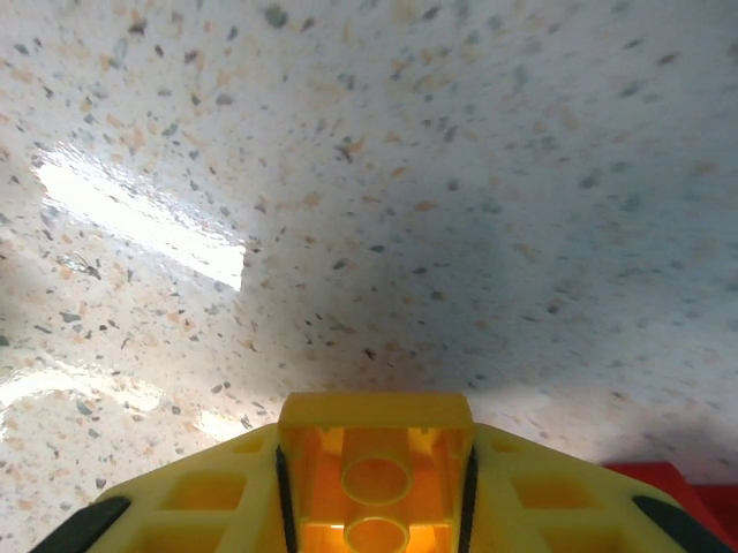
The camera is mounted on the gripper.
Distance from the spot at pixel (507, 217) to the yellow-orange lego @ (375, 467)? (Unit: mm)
Around 54 millimetres.
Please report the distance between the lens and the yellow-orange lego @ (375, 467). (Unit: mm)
It's 85 millimetres away.
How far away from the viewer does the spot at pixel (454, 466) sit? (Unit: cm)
The spot at pixel (454, 466) sits about 7.9 centimetres away.
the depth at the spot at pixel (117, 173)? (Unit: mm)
Roughly 84 millimetres from the viewpoint.
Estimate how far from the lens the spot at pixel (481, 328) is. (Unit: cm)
Around 9.8 centimetres.
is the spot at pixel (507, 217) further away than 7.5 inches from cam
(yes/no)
no
